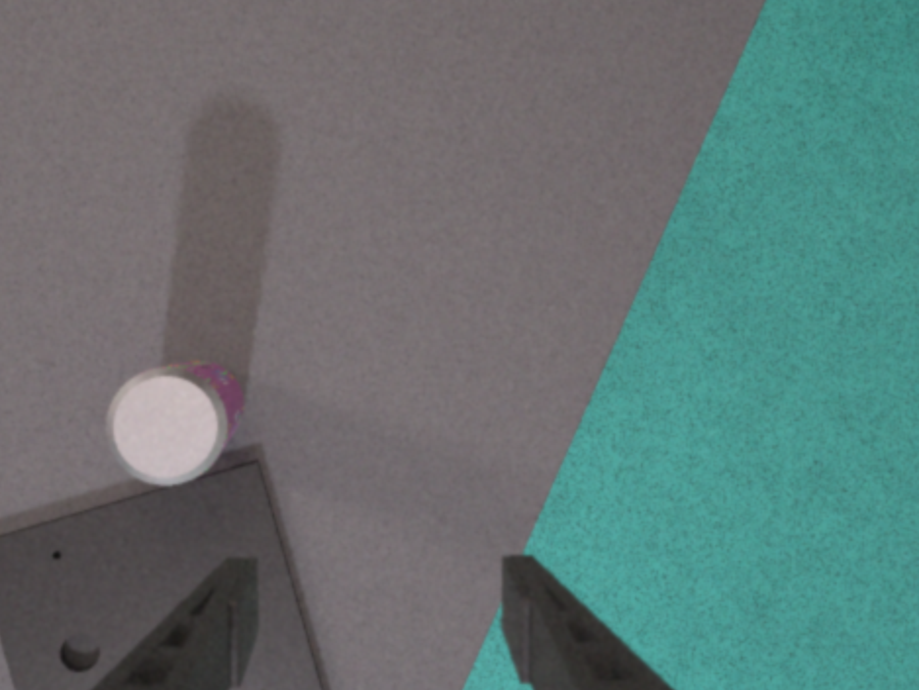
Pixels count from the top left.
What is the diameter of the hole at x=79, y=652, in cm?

2.3

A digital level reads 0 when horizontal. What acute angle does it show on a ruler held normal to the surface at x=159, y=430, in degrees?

90

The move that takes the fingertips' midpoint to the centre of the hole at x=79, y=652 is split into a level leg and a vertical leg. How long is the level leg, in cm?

19.4

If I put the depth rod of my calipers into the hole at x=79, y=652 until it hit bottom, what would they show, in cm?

0.8

